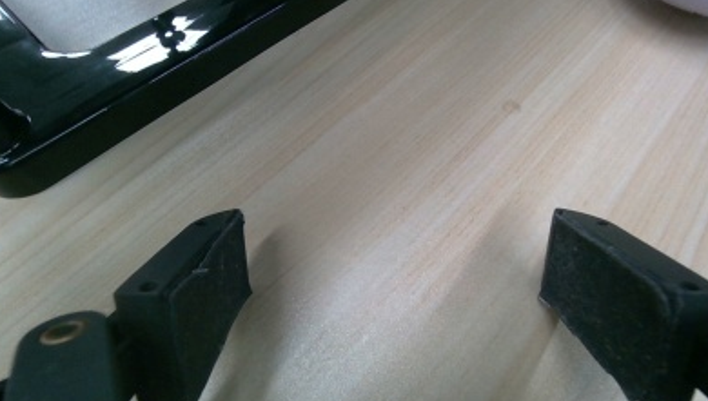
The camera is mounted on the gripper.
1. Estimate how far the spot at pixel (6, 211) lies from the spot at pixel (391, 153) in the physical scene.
Roughly 115 millimeters.
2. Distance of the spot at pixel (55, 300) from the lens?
Roughly 102 millimeters.
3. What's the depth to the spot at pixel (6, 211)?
Roughly 115 millimeters.
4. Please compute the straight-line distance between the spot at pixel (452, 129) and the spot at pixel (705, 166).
Roughly 80 millimeters.
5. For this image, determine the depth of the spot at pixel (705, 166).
Roughly 123 millimeters.
